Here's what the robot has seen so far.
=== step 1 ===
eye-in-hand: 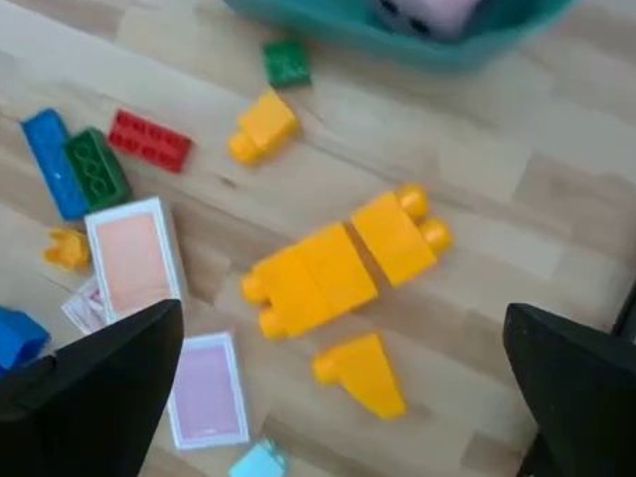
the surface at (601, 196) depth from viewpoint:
0.35 m
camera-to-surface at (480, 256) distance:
0.36 m
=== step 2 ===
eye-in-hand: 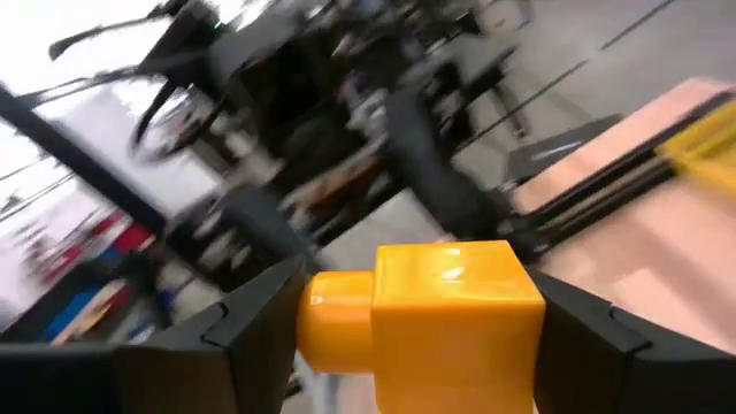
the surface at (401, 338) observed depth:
0.08 m
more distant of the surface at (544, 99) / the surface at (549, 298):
The surface at (544, 99)
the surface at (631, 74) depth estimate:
2.17 m
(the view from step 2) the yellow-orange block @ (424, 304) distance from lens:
0.08 m
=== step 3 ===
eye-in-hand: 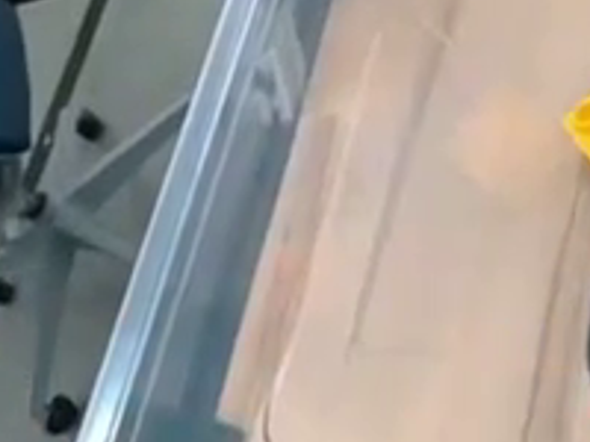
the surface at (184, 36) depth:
1.94 m
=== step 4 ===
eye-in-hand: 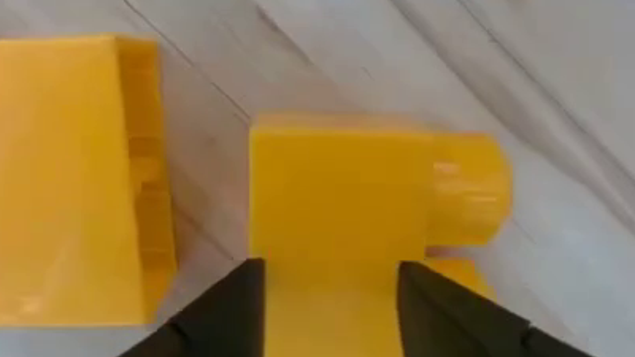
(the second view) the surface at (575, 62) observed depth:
2.67 m
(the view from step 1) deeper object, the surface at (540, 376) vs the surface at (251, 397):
The surface at (251, 397)
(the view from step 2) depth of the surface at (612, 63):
2.38 m
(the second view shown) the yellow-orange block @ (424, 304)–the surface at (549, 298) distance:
0.03 m
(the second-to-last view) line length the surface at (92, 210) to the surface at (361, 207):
1.46 m
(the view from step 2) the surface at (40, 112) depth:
0.48 m
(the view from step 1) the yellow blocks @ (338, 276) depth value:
0.34 m
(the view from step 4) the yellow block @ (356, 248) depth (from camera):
0.11 m
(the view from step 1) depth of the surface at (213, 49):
0.39 m
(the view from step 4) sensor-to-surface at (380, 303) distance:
0.11 m
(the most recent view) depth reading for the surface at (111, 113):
0.10 m
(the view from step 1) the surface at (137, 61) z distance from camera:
0.39 m
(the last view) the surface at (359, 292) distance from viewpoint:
0.11 m
